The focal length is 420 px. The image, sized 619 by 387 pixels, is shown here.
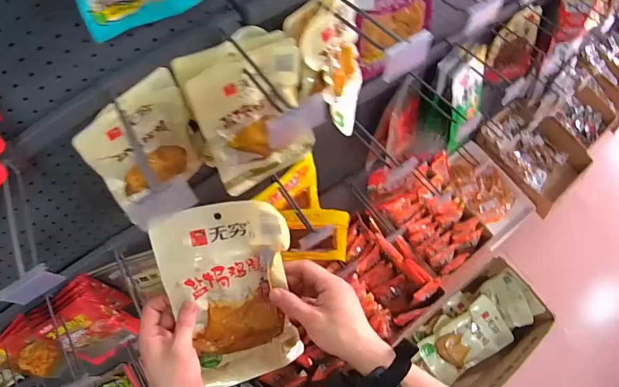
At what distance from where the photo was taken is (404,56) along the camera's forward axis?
0.417 metres

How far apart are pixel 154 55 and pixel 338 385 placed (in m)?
0.427

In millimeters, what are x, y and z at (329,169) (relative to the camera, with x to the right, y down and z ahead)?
(44, -54, 934)

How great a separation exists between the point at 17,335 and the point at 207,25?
0.638 m

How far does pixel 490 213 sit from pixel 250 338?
1.261 metres

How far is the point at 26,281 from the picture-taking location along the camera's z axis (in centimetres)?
32.5

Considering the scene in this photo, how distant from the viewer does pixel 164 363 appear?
0.375m

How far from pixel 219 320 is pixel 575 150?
1.596m

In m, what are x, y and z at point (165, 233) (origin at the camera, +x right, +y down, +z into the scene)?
(-0.142, 0.040, 0.401)

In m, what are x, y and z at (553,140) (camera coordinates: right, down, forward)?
(1.028, -0.214, 1.555)

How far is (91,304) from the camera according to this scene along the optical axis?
0.656 metres

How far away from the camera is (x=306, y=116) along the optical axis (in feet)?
1.999

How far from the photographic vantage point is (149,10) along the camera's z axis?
1.236 ft

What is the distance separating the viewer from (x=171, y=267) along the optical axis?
1.344ft

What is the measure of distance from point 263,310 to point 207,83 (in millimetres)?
264

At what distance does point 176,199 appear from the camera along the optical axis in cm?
37.3

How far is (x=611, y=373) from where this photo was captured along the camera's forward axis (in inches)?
63.90
